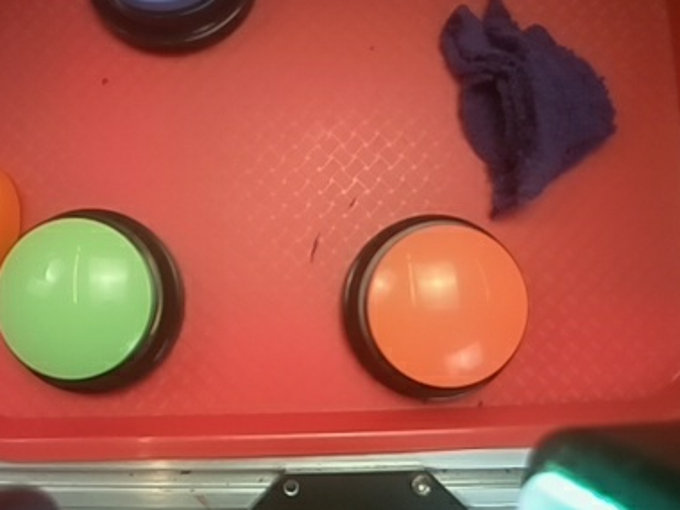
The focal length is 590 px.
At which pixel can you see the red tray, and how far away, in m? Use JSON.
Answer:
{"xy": [283, 394], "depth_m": 0.298}

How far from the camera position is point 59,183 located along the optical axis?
307mm

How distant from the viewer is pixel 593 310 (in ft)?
1.036

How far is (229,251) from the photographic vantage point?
0.308 m

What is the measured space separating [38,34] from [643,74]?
13.19 inches

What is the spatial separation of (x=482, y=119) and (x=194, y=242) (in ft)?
0.545

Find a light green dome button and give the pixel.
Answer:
(83,297)

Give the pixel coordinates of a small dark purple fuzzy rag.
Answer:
(527, 99)

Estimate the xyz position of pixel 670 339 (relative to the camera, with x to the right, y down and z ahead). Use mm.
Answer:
(178, 44, 317)

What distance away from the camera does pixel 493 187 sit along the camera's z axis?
0.323m

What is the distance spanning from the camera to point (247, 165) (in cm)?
31.6

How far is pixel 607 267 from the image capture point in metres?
0.320

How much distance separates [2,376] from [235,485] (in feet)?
0.440

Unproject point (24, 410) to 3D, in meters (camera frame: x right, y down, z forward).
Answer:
(-0.164, 0.080, 0.288)

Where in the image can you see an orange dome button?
(437,306)

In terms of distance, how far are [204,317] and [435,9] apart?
209 millimetres

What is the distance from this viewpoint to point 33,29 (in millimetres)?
319

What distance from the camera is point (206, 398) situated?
11.61 inches
